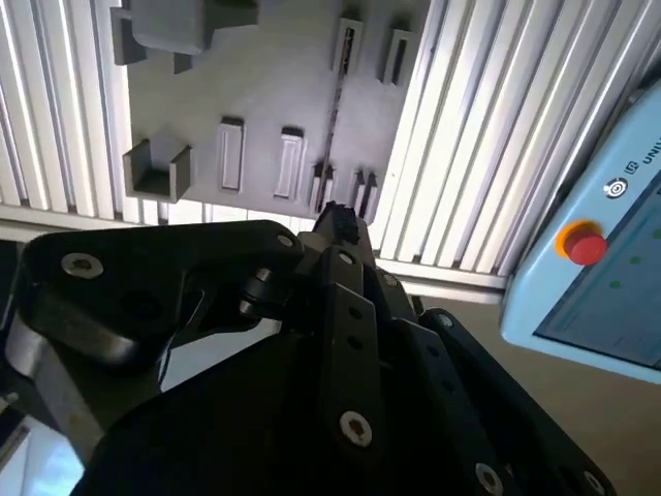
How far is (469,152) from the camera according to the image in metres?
0.338

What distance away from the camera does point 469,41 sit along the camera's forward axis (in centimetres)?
29.6

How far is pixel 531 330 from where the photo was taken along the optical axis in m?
0.395

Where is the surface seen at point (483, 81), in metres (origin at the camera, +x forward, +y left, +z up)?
(0.309, -0.118, 0.126)

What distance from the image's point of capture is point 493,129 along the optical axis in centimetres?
32.8

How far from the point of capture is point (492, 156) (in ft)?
1.126

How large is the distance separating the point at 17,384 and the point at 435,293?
1.226 ft

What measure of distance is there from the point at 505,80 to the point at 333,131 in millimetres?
137

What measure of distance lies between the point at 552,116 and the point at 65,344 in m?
0.358

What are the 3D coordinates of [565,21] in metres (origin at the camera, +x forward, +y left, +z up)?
(0.289, -0.169, 0.161)

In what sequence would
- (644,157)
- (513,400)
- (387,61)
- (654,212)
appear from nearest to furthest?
(513,400) < (387,61) < (644,157) < (654,212)

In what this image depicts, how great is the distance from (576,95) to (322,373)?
34.3 cm

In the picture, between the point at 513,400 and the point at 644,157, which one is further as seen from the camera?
the point at 644,157

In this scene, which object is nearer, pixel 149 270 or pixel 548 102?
pixel 149 270

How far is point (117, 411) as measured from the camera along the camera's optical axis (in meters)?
0.062

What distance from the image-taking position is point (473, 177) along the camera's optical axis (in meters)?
0.349

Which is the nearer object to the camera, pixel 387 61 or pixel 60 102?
pixel 387 61

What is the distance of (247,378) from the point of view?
7.2cm

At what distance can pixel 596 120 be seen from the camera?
12.78 inches

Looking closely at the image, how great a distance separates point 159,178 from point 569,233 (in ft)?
1.115

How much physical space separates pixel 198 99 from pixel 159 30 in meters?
0.149

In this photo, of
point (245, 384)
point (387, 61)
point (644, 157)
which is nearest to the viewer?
point (245, 384)

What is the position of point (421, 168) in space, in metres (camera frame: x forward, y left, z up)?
(0.347, -0.079, 0.066)
